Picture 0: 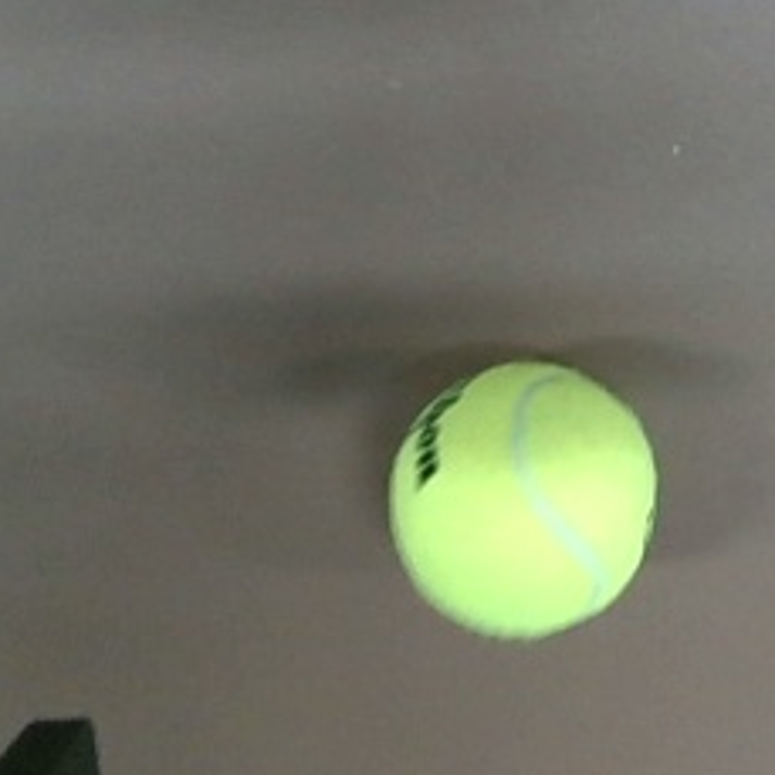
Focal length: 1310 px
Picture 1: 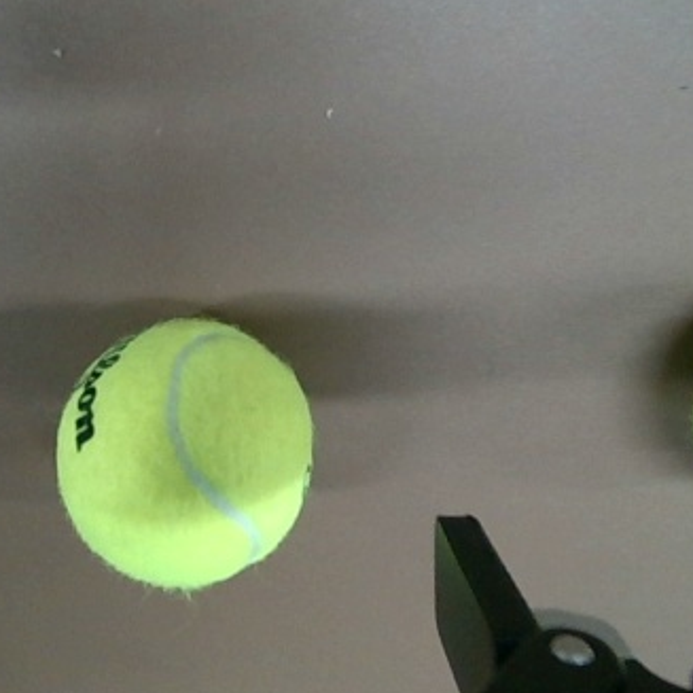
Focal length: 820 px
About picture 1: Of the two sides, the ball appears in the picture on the left.
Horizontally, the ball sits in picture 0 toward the right.
